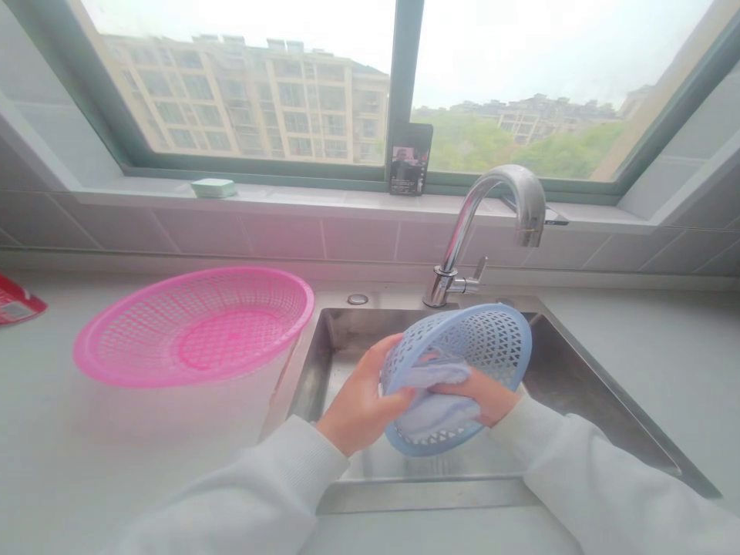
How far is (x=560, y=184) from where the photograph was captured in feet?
1.82

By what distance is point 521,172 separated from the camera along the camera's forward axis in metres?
0.22

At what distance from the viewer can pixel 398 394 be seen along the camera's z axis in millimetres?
232

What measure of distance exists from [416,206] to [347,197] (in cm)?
14.3

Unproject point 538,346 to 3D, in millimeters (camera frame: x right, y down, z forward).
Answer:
(350, 190, 476)

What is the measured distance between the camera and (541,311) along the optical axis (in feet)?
1.57

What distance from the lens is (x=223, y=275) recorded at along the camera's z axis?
0.47 m

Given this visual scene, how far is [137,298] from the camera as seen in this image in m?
0.40

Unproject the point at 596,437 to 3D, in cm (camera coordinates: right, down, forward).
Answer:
(22.5, 21.2, 22.2)

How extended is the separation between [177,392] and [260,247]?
0.35m

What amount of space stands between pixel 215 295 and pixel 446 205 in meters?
0.50

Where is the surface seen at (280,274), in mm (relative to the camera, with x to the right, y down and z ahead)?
(-158, -6, 451)

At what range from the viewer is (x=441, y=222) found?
18.84 inches

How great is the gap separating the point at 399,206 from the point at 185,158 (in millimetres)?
484

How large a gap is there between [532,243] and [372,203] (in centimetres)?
34.2

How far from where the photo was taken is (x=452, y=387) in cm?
26.1

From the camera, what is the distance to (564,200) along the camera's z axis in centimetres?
56.4
